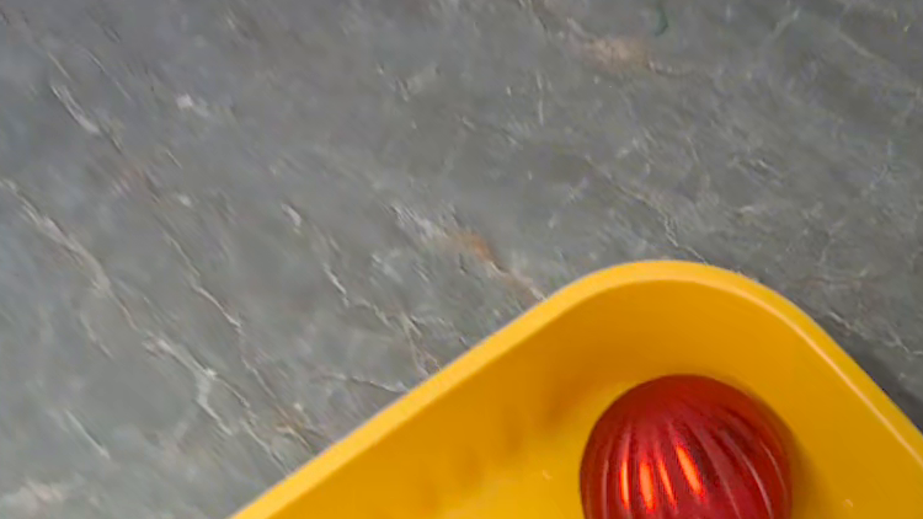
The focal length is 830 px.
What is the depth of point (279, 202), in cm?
30.8
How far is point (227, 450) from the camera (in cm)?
27.2
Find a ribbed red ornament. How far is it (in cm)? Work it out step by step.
Position in the image: (688, 455)
Edges: (580, 487), (790, 487)
Span in pixels = 790 - 580 = 210 px
Real span: about 5.4 cm
Depth = focal length * real span / span in pixels = 830 * 5.4 / 210 = 21.3 cm
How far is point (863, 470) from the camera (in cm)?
21.7
